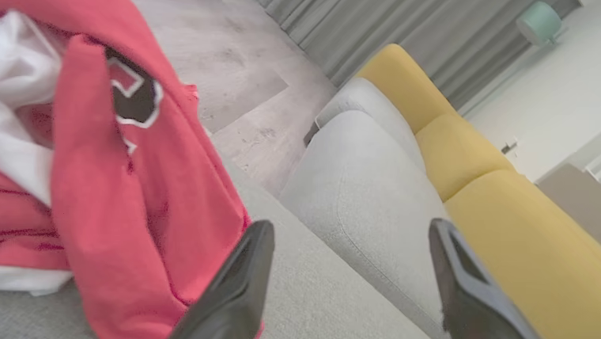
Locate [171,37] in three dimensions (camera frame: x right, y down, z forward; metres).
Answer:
(-0.481, -0.494, 1.563)

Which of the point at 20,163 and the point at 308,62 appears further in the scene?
the point at 308,62

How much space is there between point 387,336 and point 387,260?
0.27 meters

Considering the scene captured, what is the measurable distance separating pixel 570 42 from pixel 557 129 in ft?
4.18

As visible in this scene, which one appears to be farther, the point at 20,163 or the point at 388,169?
the point at 388,169

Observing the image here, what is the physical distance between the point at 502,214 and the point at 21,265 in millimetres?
1404

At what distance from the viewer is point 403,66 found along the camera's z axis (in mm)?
2740

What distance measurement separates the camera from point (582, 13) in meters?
3.03

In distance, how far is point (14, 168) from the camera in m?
0.18

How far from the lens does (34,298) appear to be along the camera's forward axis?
0.610ft

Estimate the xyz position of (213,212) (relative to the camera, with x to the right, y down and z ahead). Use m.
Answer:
(-0.053, 0.027, 0.246)

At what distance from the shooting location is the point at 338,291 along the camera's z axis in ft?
1.25

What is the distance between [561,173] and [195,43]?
1.76 meters

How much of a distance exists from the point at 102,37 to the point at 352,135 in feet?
3.32

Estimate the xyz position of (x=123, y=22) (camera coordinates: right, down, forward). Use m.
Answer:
(-0.090, -0.075, 0.214)

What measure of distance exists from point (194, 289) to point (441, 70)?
3.69 m

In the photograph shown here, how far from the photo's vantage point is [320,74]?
3446mm

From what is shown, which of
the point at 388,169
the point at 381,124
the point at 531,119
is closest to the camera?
the point at 388,169

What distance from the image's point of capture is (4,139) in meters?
0.18

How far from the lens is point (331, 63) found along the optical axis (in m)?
3.65

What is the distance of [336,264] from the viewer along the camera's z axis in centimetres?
43.5

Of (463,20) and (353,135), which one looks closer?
(353,135)

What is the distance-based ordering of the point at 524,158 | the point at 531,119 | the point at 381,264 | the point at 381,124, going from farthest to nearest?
the point at 531,119
the point at 524,158
the point at 381,124
the point at 381,264
